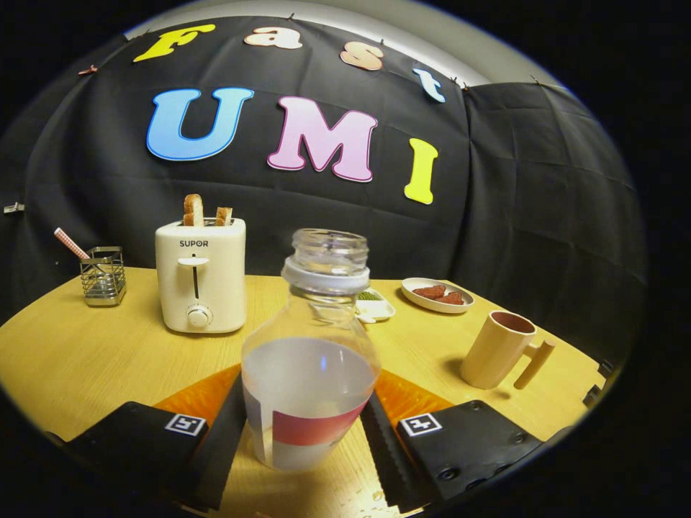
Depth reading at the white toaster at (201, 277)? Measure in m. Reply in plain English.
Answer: The distance between the camera and the white toaster at (201, 277) comes out to 0.253 metres.
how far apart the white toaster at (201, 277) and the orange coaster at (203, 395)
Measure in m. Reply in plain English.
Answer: Between the white toaster at (201, 277) and the orange coaster at (203, 395), the distance is 0.209 metres.
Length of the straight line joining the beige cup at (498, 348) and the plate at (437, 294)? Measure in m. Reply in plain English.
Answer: Between the beige cup at (498, 348) and the plate at (437, 294), the distance is 0.341 metres.
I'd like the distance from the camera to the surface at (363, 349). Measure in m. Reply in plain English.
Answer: In this image, the depth of the surface at (363, 349) is roughly 0.094 metres.
